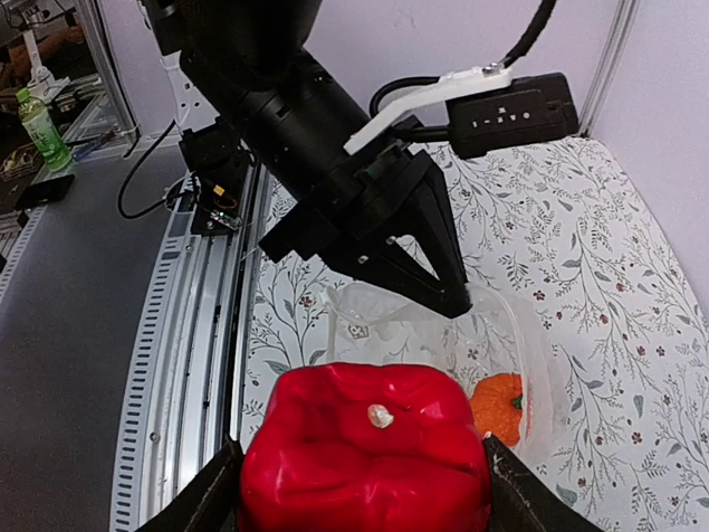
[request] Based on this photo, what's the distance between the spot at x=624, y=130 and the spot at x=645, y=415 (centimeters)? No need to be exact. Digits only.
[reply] 58
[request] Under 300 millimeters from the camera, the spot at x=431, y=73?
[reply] no
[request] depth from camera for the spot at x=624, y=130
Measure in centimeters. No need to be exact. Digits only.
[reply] 62
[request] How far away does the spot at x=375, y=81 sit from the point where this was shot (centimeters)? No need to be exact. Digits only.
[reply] 68
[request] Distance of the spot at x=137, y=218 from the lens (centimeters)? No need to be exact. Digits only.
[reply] 57
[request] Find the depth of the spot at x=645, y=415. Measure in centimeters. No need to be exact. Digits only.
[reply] 36
